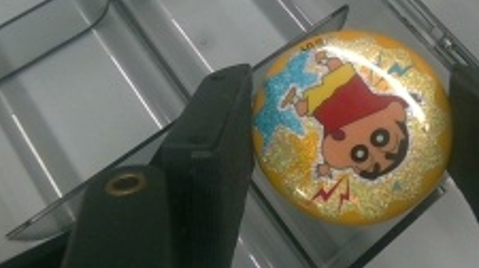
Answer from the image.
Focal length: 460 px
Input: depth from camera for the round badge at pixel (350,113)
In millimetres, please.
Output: 84
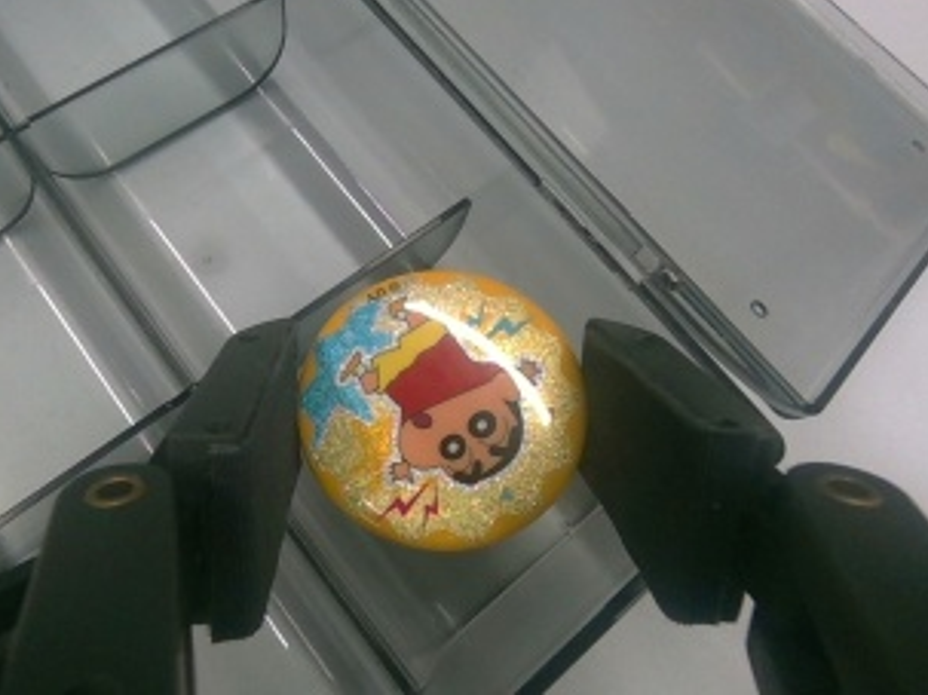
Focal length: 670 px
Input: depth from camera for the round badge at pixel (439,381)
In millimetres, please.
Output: 84
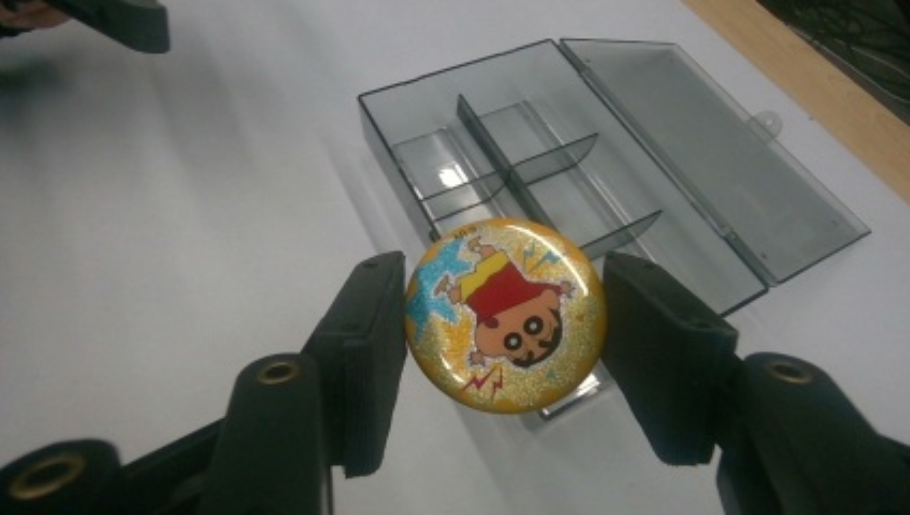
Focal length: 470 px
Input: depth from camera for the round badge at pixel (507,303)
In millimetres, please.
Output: 84
